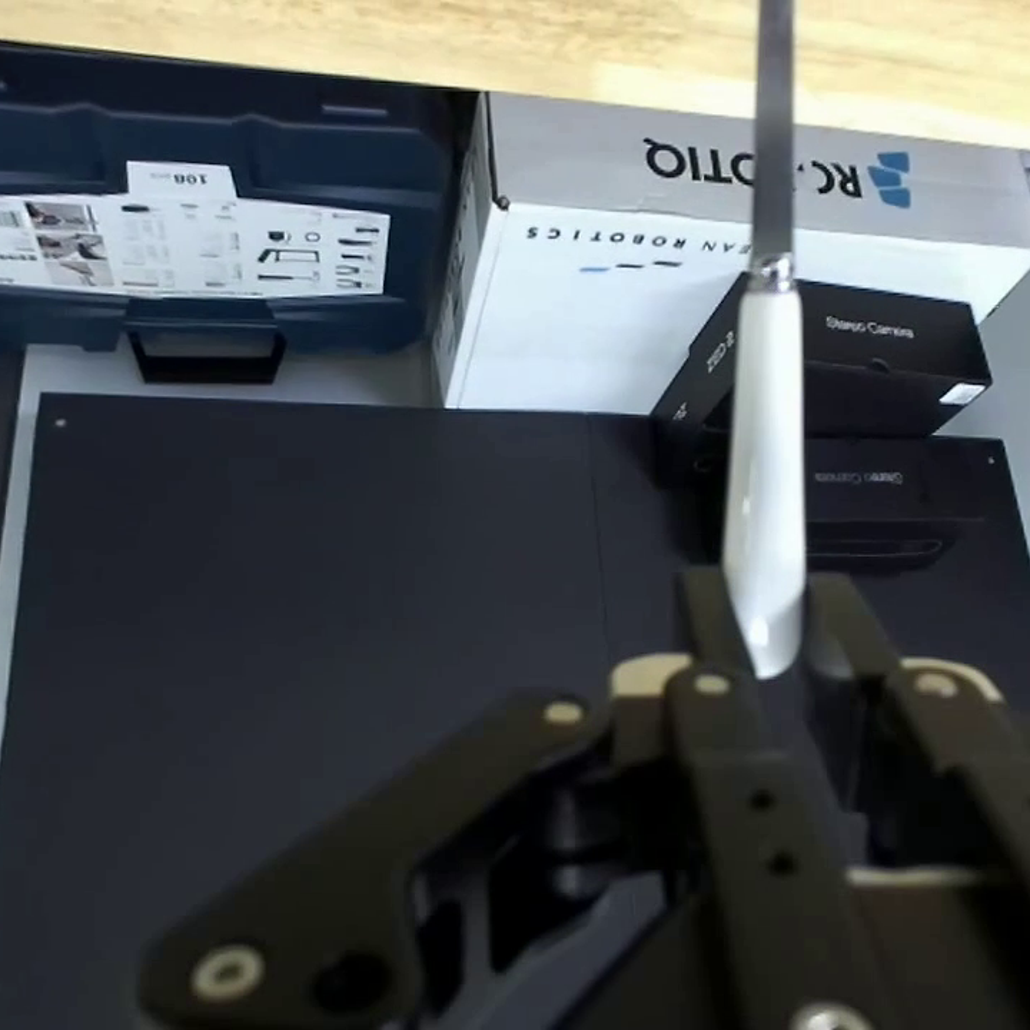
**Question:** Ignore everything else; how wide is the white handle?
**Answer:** It's about 11 millimeters across.

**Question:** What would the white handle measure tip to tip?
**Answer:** Estimated 59 millimeters.

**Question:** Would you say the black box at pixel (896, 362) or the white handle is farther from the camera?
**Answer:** It would be the black box.

